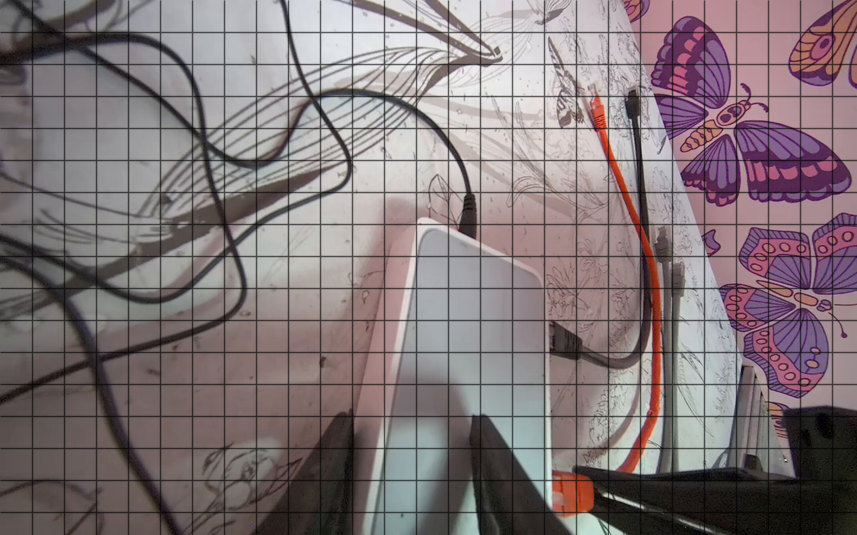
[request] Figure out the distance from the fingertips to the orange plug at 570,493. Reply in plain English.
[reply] The distance separating the orange plug at 570,493 from the fingertips is 76 mm.
